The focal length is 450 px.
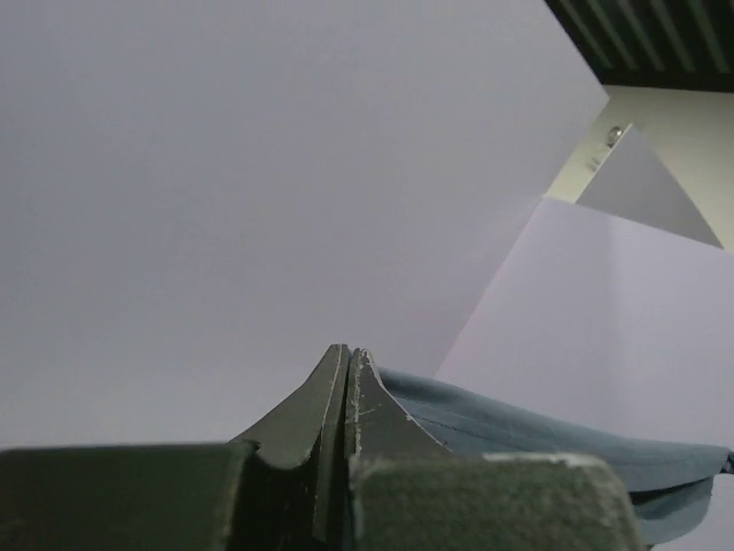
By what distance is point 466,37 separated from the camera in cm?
84.4

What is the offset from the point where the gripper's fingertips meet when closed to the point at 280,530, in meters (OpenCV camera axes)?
(-0.003, 0.004, -0.097)

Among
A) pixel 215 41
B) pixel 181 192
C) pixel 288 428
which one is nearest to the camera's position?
pixel 288 428

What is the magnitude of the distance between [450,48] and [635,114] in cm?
337.7

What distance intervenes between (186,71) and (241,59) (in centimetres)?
8.3

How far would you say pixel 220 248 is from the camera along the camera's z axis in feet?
2.53

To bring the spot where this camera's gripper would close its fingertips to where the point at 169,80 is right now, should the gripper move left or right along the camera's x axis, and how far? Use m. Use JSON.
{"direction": "left", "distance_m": 0.286}

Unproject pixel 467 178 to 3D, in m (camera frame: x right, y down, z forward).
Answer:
(0.204, -0.221, 0.983)

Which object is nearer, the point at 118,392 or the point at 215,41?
the point at 215,41

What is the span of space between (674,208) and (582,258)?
612 mm

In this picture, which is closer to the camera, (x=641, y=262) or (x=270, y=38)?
(x=270, y=38)

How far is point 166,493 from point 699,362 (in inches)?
38.86

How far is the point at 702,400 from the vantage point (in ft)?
2.55

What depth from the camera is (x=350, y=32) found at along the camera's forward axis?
73.3 cm

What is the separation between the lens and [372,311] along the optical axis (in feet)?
3.27

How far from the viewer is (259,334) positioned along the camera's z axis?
877mm

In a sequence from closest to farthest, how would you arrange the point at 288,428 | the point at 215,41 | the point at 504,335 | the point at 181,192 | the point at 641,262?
the point at 288,428, the point at 215,41, the point at 181,192, the point at 641,262, the point at 504,335

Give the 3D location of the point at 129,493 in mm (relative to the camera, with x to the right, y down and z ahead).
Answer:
(-17, 15, 31)

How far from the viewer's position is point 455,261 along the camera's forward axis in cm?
106.7

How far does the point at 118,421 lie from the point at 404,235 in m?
0.65

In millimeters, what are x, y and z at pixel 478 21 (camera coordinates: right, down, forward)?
(199, -491, 844)

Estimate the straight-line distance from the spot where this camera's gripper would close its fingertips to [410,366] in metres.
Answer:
1.01

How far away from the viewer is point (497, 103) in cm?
94.5

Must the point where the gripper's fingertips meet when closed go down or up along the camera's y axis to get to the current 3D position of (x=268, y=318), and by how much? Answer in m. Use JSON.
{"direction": "down", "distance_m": 0.052}

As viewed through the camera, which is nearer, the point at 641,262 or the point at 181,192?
the point at 181,192

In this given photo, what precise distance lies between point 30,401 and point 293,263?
0.48 m

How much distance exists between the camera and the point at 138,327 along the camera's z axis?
2.473 feet
